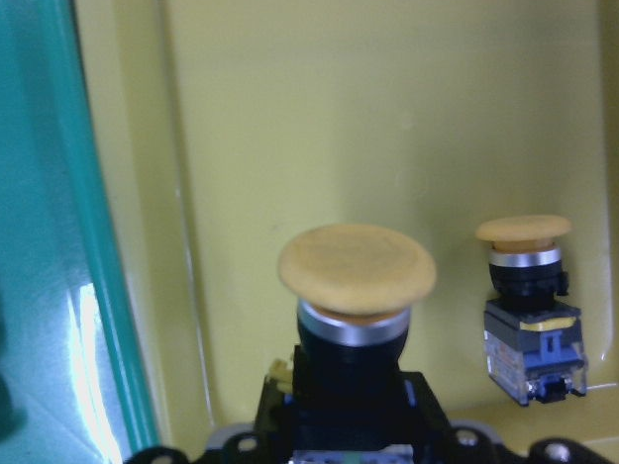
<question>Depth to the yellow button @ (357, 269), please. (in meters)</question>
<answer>0.130 m</answer>
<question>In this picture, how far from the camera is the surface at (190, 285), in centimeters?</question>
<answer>21.3 cm</answer>
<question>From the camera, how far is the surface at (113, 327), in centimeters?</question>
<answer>18.2 cm</answer>
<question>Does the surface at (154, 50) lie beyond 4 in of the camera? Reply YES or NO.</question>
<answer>YES</answer>
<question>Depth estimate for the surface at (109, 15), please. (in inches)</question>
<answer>7.1 in</answer>
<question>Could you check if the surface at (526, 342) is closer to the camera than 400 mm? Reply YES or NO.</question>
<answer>YES</answer>
